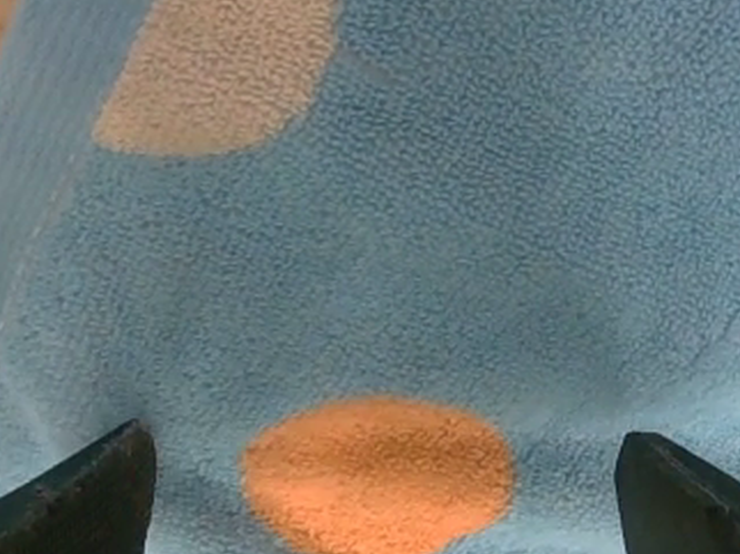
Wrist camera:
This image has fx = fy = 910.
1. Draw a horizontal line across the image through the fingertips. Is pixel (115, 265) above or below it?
above
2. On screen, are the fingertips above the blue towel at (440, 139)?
no
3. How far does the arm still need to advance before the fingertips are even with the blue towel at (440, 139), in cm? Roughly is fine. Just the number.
3
